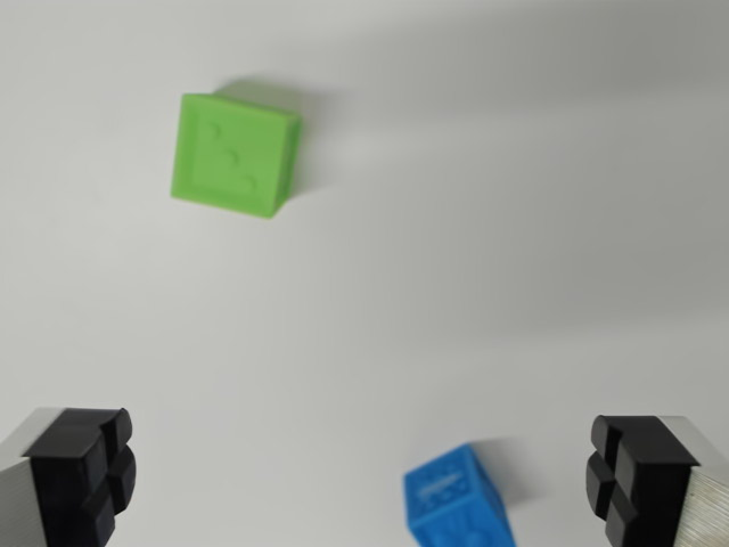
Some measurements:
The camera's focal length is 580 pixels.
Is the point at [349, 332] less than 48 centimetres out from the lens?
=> Yes
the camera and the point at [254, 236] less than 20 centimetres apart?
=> No
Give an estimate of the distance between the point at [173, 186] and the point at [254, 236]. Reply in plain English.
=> My estimate is 7.2 centimetres.
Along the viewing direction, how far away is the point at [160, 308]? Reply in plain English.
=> I'd estimate 38.2 centimetres.
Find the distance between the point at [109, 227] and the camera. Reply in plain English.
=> About 36.7 centimetres.
